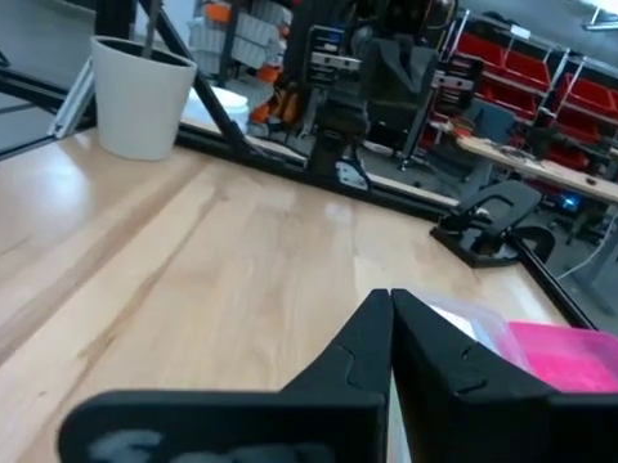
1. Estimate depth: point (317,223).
In camera coordinates, point (317,223) has a depth of 58.5 centimetres.
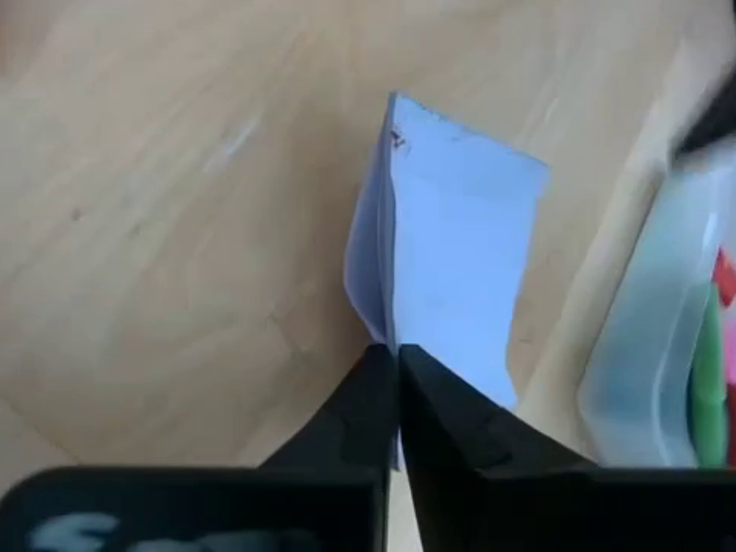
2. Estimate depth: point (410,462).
In camera coordinates, point (410,462) has a depth of 8.9 centimetres.
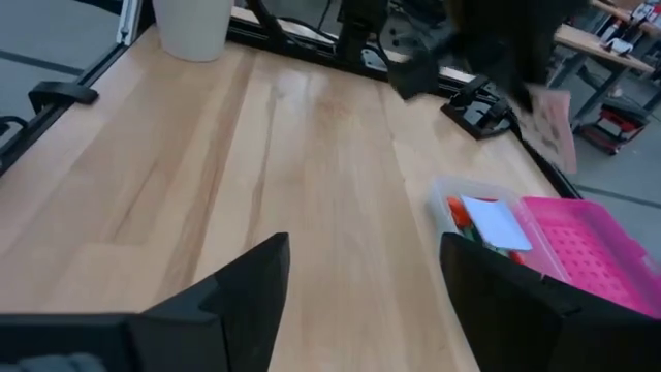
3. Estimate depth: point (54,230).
In camera coordinates, point (54,230) has a depth of 27.6 centimetres.
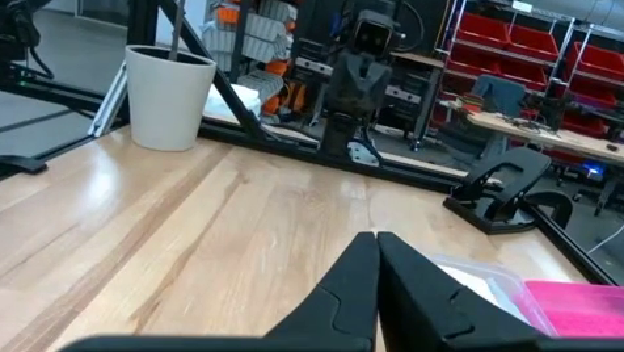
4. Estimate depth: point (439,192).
In camera coordinates, point (439,192) has a depth of 75.6 centimetres.
